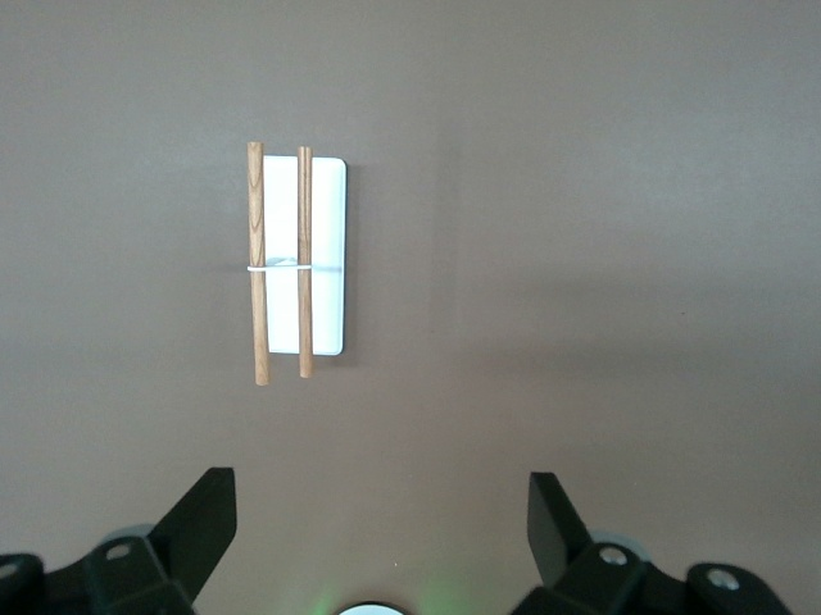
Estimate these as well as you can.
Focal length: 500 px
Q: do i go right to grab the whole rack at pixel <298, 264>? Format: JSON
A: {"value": false}
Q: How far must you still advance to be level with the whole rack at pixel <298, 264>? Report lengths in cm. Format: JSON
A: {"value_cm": 35.6}
